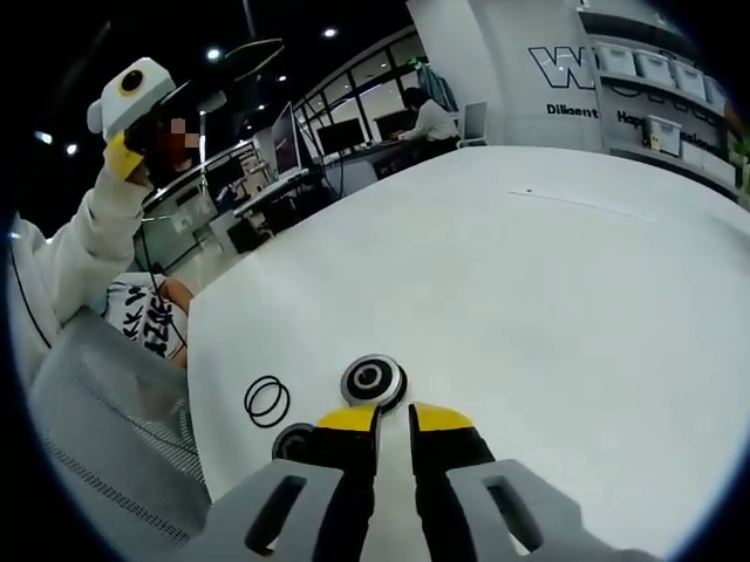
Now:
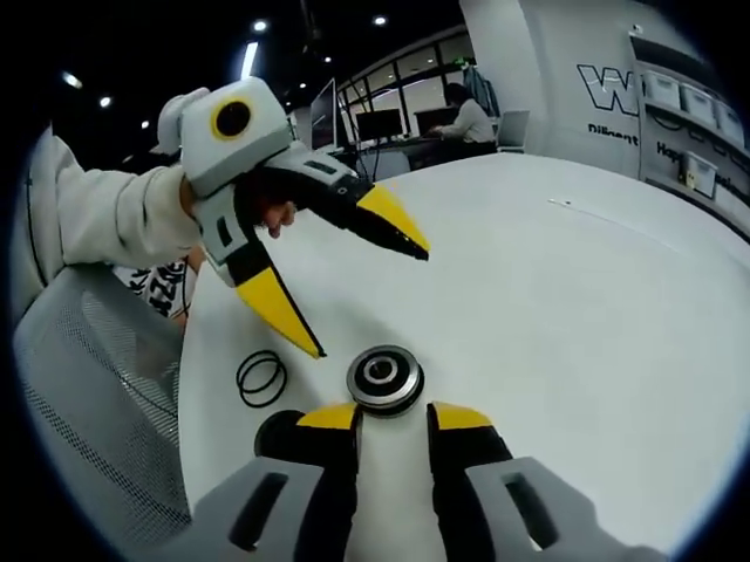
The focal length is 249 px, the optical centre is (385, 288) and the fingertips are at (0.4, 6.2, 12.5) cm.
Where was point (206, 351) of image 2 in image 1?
[212, 383]
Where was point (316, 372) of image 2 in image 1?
[314, 388]
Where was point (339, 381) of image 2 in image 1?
[334, 390]
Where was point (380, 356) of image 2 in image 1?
[366, 364]
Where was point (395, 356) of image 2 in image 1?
[379, 363]
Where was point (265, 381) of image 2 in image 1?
[271, 403]
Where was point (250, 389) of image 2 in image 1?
[258, 412]
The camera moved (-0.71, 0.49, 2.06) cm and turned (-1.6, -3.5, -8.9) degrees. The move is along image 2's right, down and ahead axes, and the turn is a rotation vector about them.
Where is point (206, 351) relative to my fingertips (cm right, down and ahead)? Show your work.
Match in image 1: (212, 383)
Lens distortion: too large to triangulate
Estimated depth ~ 20.3 cm
Right of the camera ~ -18.5 cm
Down from the camera ~ 6.6 cm
Offset = (right, down, depth) - fingertips = (-18.5, 6.6, 20.3) - (0.4, 6.2, 12.5) = (-18.9, 0.4, 7.8) cm
If I closed now, would that point be between the fingertips? no
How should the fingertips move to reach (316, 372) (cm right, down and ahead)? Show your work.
Match in image 1: (314, 388)
Lens distortion: small
Corrected for the turn = (314, 388) rotated by (1.6, 3.5, 8.9) degrees = (317, 368)
Disparity in y = 368 - 372 = -4 px, too small to triangulate
Estimated depth ~ 16.4 cm
Right of the camera ~ -4.9 cm
Down from the camera ~ 6.0 cm
Offset = (right, down, depth) - fingertips = (-4.9, 6.0, 16.4) - (0.4, 6.2, 12.5) = (-5.3, -0.2, 3.9) cm
If I closed now, would that point be between the fingertips? no
